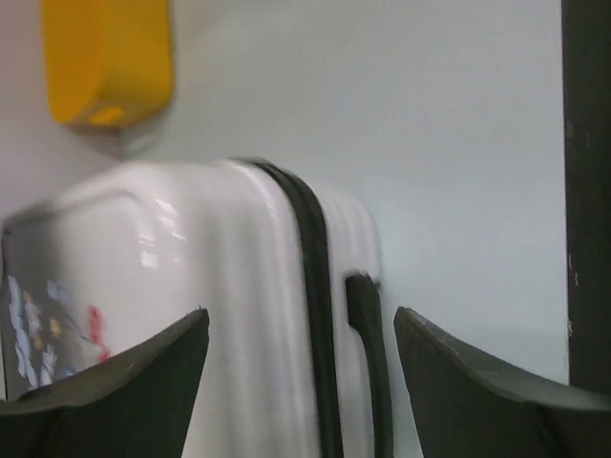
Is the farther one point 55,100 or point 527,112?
point 55,100

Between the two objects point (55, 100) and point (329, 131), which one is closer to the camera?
point (329, 131)

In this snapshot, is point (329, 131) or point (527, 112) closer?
point (527, 112)

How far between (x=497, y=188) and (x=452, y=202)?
0.124 feet

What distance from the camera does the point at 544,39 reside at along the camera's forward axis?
267 millimetres

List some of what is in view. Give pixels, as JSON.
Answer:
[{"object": "black side handle", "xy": [363, 324]}]

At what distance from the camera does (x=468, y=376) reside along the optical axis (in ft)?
0.228

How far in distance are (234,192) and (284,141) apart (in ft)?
0.666

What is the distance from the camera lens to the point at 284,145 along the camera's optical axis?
0.419 meters

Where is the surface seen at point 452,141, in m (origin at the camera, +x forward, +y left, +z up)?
(0.313, -0.113, 0.053)

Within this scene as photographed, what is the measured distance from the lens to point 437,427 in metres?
0.076

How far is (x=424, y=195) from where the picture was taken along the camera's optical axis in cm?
33.1

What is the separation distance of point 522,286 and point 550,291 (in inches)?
0.75

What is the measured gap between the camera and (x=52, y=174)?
586 mm

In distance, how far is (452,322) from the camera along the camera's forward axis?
0.320m

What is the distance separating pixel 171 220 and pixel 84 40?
549mm

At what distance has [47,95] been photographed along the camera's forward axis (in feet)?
1.903

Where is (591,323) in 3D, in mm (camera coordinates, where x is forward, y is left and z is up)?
(261, -198, -90)
